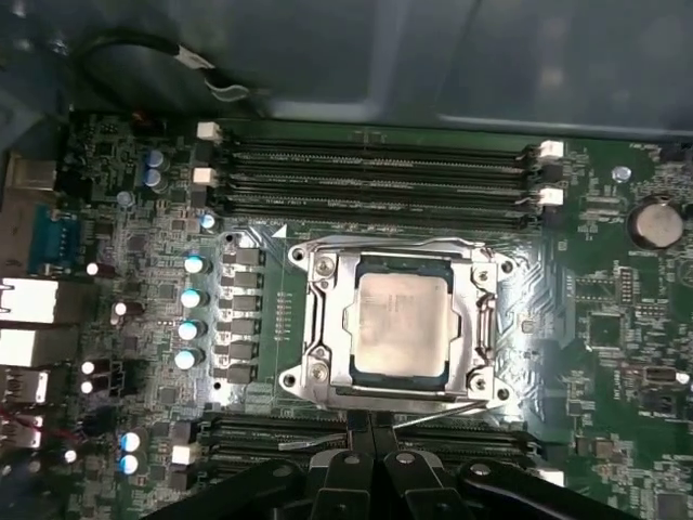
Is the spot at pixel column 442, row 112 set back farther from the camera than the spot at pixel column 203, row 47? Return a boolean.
True
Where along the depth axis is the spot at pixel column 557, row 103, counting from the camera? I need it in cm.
17.4
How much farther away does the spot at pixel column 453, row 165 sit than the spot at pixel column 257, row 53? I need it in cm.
4.0
